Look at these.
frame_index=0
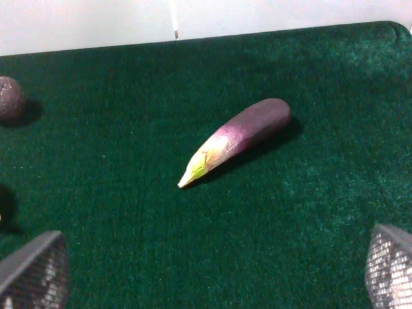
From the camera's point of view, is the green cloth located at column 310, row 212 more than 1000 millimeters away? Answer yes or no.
No

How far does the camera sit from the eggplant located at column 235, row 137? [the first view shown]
~467 millimeters

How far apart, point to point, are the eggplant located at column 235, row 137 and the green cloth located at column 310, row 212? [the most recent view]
~120 millimeters

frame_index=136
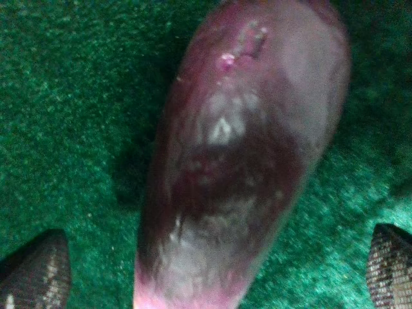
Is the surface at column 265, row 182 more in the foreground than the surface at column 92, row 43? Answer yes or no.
Yes

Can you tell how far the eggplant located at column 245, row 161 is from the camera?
~95 millimeters

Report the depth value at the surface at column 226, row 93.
~91 millimeters

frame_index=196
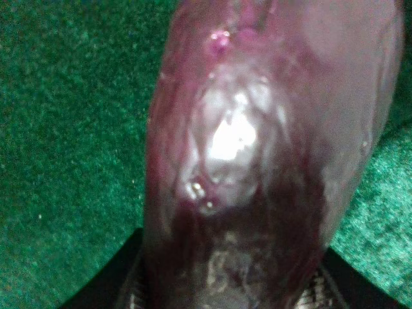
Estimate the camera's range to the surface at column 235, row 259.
~76 millimeters

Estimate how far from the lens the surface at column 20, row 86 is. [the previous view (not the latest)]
~130 millimeters

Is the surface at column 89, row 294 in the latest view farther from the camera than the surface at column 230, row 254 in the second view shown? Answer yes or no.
No

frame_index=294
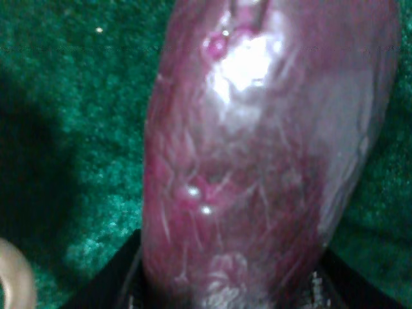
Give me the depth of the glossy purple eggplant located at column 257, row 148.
~69 millimeters

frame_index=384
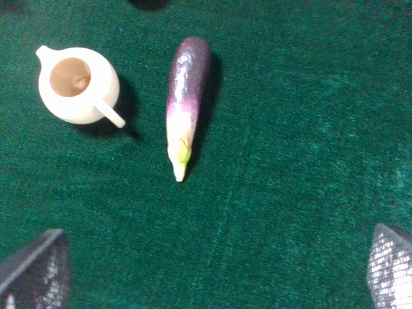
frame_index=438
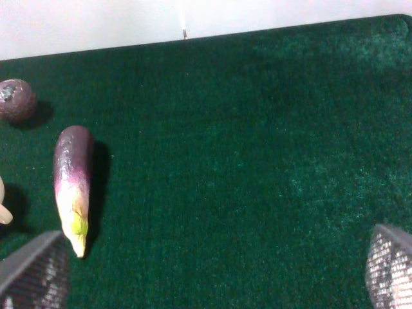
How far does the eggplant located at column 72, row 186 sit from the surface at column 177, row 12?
~349 millimeters

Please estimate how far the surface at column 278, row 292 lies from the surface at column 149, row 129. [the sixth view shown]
~274 millimeters

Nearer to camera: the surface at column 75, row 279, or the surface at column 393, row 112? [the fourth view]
The surface at column 393, row 112

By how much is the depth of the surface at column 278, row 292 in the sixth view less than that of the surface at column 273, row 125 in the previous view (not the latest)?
93 millimeters

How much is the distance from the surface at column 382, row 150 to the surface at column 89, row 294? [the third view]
~142 millimeters

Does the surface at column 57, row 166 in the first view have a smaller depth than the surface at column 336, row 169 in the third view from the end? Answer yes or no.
No

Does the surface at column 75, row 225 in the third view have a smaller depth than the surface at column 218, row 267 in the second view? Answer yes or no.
No

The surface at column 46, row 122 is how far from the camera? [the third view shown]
~169 millimeters

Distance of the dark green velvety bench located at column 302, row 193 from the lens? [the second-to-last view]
~450 millimeters

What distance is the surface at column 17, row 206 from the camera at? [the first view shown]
~462 millimeters

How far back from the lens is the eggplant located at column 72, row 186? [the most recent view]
~442 millimeters

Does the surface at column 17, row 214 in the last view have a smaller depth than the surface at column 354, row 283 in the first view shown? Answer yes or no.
No

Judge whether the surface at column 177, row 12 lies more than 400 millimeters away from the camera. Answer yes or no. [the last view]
Yes

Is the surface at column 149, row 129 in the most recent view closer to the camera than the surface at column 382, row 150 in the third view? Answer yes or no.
No

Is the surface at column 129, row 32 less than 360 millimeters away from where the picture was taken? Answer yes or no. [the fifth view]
No

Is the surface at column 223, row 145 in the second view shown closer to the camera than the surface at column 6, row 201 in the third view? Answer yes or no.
Yes

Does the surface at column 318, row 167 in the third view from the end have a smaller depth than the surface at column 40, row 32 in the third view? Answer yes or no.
Yes

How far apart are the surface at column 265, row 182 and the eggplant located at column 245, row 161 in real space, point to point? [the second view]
~8 millimeters

